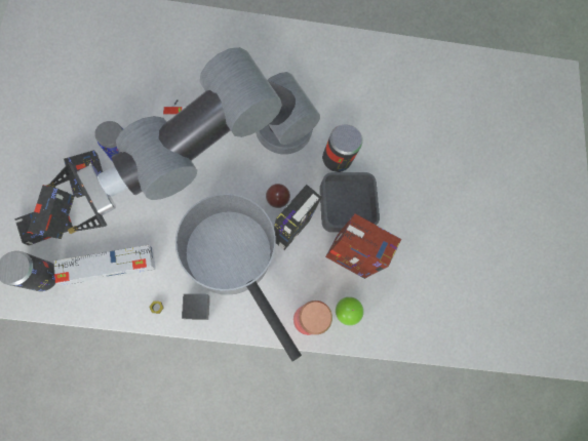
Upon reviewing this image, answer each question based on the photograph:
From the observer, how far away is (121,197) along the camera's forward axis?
955mm

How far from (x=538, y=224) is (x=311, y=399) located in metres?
1.021

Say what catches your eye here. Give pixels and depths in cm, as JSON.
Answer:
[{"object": "pot", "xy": [231, 252], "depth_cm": 94.2}, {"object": "cube", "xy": [195, 307], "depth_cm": 85.7}, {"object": "ball", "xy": [277, 196], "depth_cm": 93.6}, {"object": "box", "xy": [51, 212], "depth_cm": 73.7}]

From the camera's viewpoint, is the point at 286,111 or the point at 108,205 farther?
the point at 286,111

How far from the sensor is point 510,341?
37.65 inches

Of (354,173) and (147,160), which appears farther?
(354,173)

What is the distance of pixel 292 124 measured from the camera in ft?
2.936

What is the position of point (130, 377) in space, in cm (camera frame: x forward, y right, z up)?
(154.6, -61.2, -59.1)

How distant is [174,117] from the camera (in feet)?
2.512

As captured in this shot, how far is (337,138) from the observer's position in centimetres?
92.7

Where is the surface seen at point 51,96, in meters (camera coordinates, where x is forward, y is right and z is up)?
(1.004, -0.584, 0.298)

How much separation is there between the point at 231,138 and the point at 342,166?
0.277 m

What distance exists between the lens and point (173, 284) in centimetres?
91.5

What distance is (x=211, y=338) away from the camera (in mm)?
892

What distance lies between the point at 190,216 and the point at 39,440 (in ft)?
3.956

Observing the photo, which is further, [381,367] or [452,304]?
[381,367]

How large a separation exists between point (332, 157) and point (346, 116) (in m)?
0.169

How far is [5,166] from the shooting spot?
37.30 inches
